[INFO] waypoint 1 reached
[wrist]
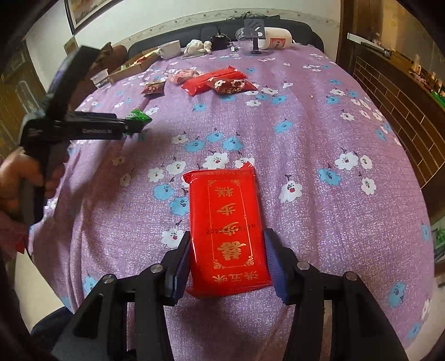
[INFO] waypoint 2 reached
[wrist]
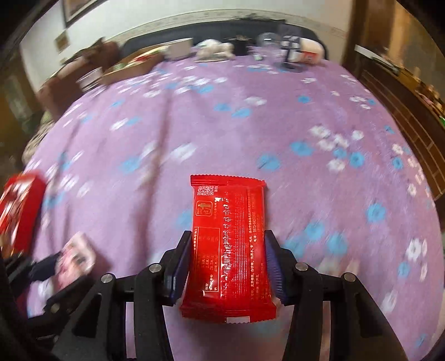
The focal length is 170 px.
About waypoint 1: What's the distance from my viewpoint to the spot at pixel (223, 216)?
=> 0.114m
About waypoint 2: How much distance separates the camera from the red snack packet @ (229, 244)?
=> 0.105m
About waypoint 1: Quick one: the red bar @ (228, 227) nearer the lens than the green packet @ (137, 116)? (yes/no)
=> yes
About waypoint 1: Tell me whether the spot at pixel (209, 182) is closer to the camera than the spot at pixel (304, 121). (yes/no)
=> yes
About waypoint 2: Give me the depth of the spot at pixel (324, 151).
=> 0.170m
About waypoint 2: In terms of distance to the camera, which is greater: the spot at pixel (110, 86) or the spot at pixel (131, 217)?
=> the spot at pixel (110, 86)
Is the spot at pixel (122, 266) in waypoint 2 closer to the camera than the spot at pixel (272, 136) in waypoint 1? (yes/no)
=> yes
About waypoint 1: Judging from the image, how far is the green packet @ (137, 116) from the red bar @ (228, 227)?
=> 0.209m
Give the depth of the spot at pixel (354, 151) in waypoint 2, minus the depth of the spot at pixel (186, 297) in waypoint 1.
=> 0.069m
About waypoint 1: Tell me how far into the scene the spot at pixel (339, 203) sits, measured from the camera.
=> 0.120m
